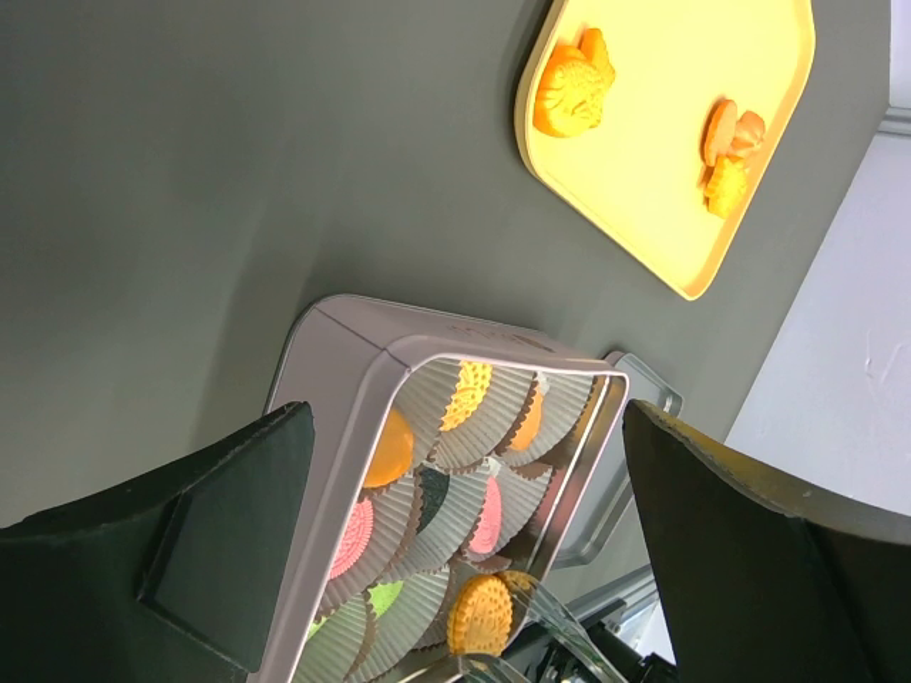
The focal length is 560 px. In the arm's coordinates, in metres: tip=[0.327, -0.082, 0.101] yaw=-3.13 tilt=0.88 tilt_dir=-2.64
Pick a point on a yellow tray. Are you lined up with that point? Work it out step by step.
Yellow tray: at (631, 174)
Where the gripper would land if lowered vertically: (290, 314)
Error right in the picture: about 0.224 m
Error up in the picture: about 0.016 m
Picture right, in the arm's axes = (cos(yaw), sin(yaw)) = (cos(-3.13), sin(-3.13)) = (-1.000, -0.012)
Picture up, in the arm's axes = (-sin(yaw), cos(yaw)) = (0.012, -1.000)
Move = error right * picture right + error up * picture up = 0.224 * (-1.000, -0.012) + 0.016 * (0.012, -1.000) = (-0.224, -0.019) m
Target = tip + move = (0.327, -0.082) + (-0.224, -0.019) = (0.103, -0.101) m
Length of the move = sqrt((-0.224)^2 + (-0.019)^2) = 0.225 m
Lined up (within 0.02 m)? 0.225 >= 0.02, so no
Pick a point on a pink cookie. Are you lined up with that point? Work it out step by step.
Pink cookie: at (486, 537)
Where the gripper would land if lowered vertically: (290, 314)
Error right in the picture: about 0.078 m
Error up in the picture: about -0.158 m
Picture right, in the arm's axes = (cos(yaw), sin(yaw)) = (cos(-3.13), sin(-3.13)) = (-1.000, -0.012)
Picture up, in the arm's axes = (-sin(yaw), cos(yaw)) = (0.012, -1.000)
Move = error right * picture right + error up * picture up = 0.078 * (-1.000, -0.012) + (-0.158) * (0.012, -1.000) = (-0.080, 0.157) m
Target = tip + move = (0.327, -0.082) + (-0.080, 0.157) = (0.247, 0.075) m
Length of the move = sqrt((-0.080)^2 + 0.157^2) = 0.176 m
Lined up (within 0.02 m)? 0.176 >= 0.02, so no
